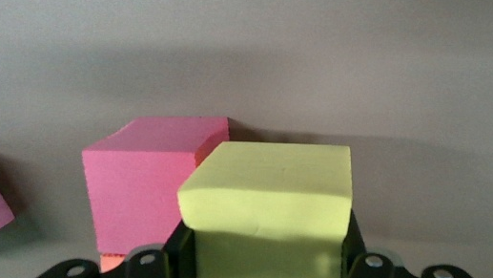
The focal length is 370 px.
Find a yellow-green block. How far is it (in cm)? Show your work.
Location: (266, 205)
Opposite edges: (195, 232), (345, 232)
Size in pixels = 345 - 195 = 150 px
Real size: about 5.6 cm
Distance from the camera = focal length * real size / size in pixels = 370 * 5.6 / 150 = 13.8 cm
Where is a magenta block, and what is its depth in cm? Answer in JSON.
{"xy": [136, 167], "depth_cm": 18.2}
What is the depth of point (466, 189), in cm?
23.3
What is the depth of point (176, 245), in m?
0.125
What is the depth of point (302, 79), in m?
0.225
